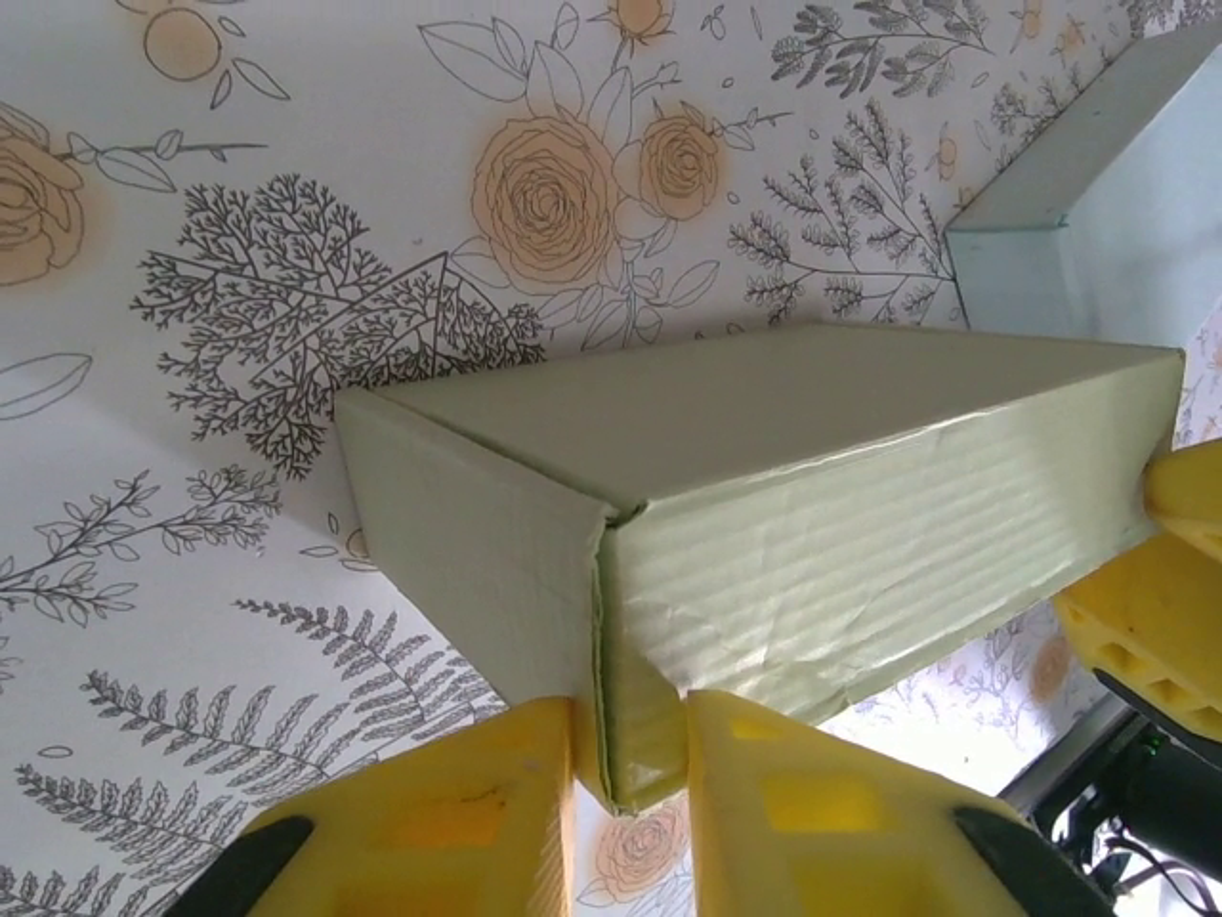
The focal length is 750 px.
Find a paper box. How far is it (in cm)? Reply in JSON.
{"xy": [774, 516], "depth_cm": 9.8}
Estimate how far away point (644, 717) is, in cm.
9.3
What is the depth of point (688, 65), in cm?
19.3
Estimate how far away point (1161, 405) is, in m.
0.157
